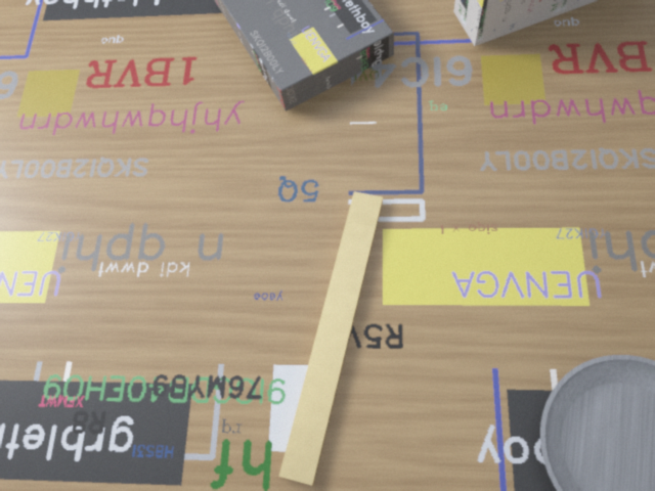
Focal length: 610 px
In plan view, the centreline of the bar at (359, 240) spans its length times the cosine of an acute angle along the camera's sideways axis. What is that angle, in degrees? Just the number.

76

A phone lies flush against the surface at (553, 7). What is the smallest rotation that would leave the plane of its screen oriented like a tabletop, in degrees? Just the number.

90

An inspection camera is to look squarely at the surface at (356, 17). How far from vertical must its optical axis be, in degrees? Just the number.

0

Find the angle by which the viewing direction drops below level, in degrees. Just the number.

67

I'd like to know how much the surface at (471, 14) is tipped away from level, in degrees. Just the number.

90

